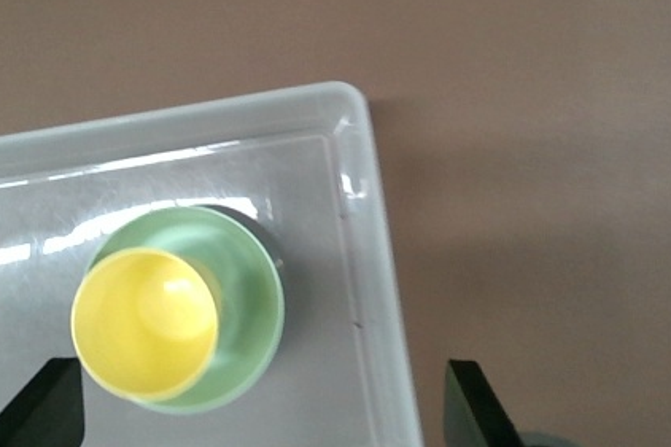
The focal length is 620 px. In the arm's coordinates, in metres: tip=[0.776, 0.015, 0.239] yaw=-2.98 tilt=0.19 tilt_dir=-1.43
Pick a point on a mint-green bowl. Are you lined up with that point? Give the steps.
Mint-green bowl: at (207, 237)
Spot straight below the gripper: (285, 305)
Gap right in the picture ≈ -0.046 m
Gap up in the picture ≈ 0.040 m
Picture right, in the arm's axes = (cos(yaw), sin(yaw)) = (cos(-2.98), sin(-2.98)) = (-0.987, -0.161)
Picture up, in the arm's axes = (-sin(yaw), cos(yaw)) = (0.161, -0.987)
Move = gap right · picture right + gap up · picture up = -0.046 · (-0.987, -0.161) + 0.040 · (0.161, -0.987) = (0.052, -0.032) m
New position = tip + move = (0.776, 0.015) + (0.052, -0.032) = (0.828, -0.017) m
Distance to move = √(0.052² + (-0.032)²) = 0.061 m
Lined up (within 0.02 m)? 0.061 ≥ 0.02, so no
